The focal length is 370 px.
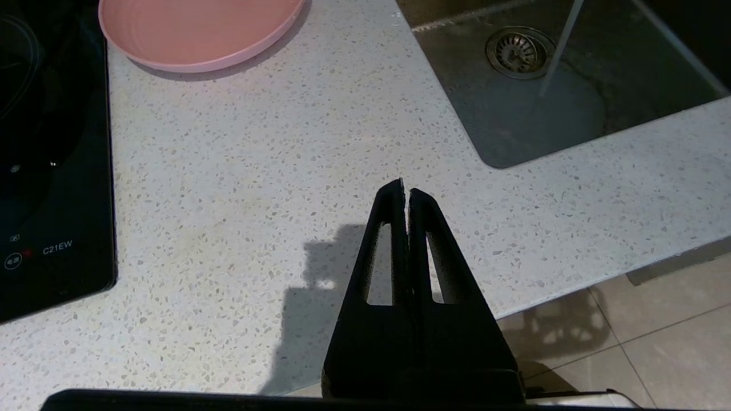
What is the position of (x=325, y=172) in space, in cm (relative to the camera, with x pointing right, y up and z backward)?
(-3.3, 3.2, -29.8)

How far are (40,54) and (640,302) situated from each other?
133.3cm

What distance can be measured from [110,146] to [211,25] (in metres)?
0.153

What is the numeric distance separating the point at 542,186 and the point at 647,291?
1021 mm

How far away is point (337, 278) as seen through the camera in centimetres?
26.6

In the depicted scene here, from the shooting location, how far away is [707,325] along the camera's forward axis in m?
0.987

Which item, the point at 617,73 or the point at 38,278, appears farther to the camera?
the point at 617,73

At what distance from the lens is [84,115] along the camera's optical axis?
323mm

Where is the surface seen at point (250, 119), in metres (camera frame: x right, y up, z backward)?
(-0.101, 0.080, -0.320)

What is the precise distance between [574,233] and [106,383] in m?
0.340

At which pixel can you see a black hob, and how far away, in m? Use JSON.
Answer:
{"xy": [52, 142], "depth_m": 0.312}

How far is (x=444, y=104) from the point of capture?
32.0 centimetres

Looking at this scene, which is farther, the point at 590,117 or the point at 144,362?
the point at 590,117

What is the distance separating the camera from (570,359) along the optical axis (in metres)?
0.983

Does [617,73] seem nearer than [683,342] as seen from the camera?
Yes

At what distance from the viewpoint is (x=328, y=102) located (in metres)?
0.324

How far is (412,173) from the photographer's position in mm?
295

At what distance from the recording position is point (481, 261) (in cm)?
26.6

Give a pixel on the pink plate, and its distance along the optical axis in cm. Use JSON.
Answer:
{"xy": [197, 28], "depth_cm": 36.3}
